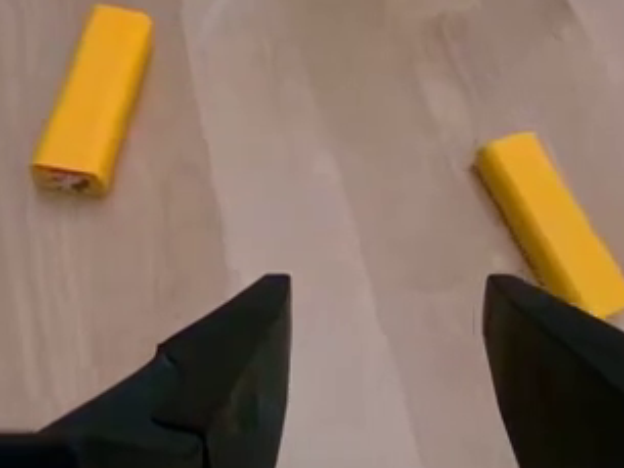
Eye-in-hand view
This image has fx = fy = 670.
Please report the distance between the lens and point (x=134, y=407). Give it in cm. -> 6.3
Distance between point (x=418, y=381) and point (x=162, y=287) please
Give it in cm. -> 8.8
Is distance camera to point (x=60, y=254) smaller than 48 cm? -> Yes
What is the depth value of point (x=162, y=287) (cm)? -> 21.9
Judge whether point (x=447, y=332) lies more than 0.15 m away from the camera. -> Yes
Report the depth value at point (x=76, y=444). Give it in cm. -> 3.5
